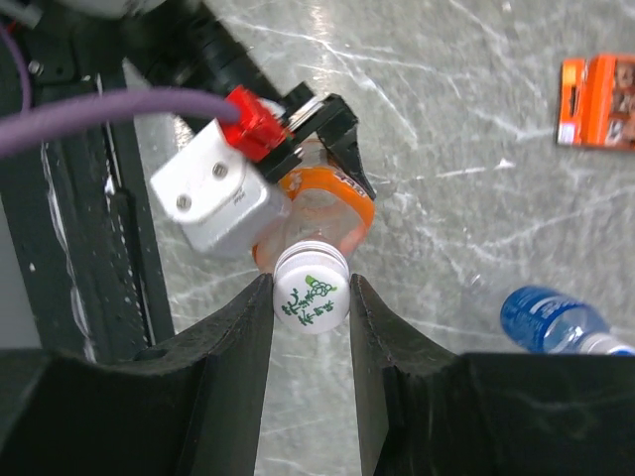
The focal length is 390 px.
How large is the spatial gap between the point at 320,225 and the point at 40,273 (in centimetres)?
40.6

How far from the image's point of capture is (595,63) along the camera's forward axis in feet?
1.442

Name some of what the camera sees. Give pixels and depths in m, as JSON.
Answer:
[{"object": "blue-labelled bottle", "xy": [551, 319], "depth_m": 0.322}, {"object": "orange-labelled bottle", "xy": [332, 203], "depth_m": 0.187}, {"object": "whitish cap", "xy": [311, 299], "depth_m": 0.143}, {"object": "orange box", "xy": [598, 102], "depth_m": 0.442}]

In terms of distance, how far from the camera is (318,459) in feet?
1.631

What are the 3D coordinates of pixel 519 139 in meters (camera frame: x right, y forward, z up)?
(0.232, 0.463, 0.115)

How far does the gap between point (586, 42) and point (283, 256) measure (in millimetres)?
503

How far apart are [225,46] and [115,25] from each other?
0.170 feet

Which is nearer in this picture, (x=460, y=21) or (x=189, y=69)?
(x=189, y=69)

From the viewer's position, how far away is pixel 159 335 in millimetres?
461

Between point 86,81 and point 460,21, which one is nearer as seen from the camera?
point 86,81

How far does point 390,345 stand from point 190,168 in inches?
4.43

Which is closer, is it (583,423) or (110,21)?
(583,423)

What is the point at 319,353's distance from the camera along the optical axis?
0.477 metres

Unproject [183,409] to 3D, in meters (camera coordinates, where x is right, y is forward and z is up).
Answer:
(-0.021, 0.058, -0.026)

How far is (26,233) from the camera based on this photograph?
42.5 centimetres

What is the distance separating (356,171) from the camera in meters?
0.220

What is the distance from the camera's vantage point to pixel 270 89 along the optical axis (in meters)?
0.218

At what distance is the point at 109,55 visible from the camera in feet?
0.642
